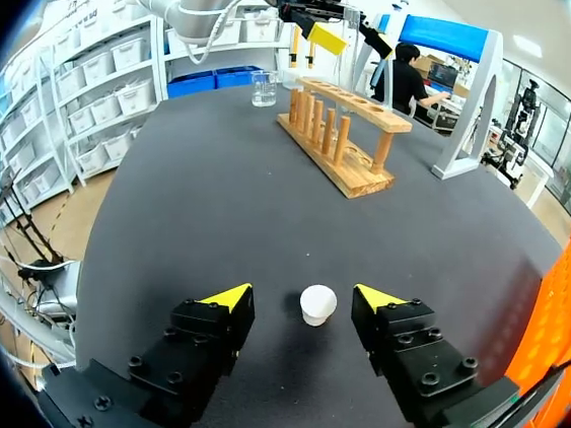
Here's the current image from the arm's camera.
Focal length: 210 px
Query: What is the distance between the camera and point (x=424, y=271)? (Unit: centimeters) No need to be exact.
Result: Roughly 15 cm.
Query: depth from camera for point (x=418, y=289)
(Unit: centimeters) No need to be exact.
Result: Point (x=418, y=289) sits about 14 cm away.
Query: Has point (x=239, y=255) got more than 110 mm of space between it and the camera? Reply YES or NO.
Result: YES.
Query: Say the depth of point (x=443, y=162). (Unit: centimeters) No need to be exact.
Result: It's about 25 cm away.
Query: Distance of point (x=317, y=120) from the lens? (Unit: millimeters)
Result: It's roughly 258 mm from the lens.
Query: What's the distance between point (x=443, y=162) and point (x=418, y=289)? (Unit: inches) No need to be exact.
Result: Just about 9 in.
